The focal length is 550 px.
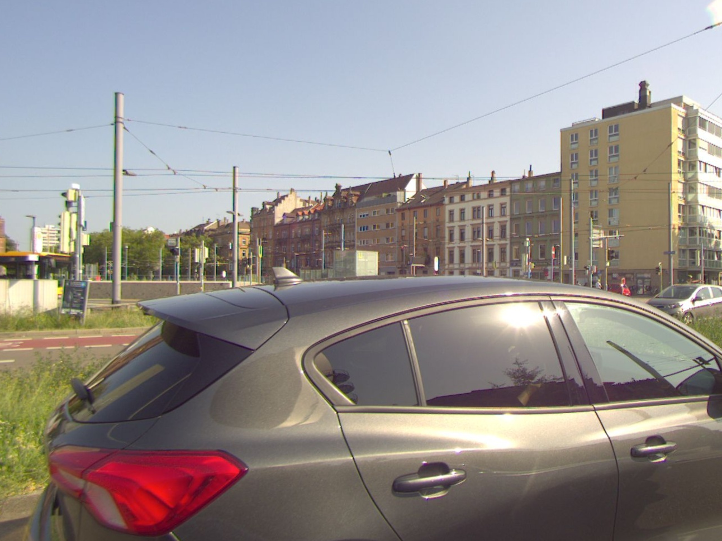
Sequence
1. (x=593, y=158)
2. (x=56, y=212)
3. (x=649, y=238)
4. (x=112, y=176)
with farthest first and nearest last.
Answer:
1. (x=593, y=158)
2. (x=649, y=238)
3. (x=56, y=212)
4. (x=112, y=176)

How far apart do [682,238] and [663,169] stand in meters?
9.19

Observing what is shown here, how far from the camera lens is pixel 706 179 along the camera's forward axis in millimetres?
68192

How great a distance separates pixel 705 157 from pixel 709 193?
4530mm

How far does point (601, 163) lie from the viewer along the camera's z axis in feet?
235

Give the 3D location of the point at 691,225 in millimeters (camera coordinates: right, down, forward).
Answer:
(43467, -5708, 68794)

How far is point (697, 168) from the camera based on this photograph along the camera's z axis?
66914 mm

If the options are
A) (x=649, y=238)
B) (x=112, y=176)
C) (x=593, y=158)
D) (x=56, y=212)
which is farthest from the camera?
(x=593, y=158)

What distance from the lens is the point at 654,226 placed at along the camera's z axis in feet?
216

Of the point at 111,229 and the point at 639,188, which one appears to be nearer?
the point at 111,229

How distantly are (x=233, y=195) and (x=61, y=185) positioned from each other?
10.1 meters

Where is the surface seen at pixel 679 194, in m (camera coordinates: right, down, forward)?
(40.89, -9.39, 67.18)

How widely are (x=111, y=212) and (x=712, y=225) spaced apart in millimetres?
75673

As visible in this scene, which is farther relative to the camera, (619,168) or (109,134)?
(619,168)

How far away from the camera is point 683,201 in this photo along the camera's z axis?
2643 inches

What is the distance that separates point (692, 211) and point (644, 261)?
8677 millimetres

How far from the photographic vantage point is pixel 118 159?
18.5m

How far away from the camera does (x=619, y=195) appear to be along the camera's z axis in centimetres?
6935

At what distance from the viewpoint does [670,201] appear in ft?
213

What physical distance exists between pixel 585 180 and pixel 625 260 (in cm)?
1208

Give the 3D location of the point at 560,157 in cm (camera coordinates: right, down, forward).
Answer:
(2869, -1554, 7668)

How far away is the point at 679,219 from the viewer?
66.4 m

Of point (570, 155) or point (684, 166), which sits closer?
point (684, 166)
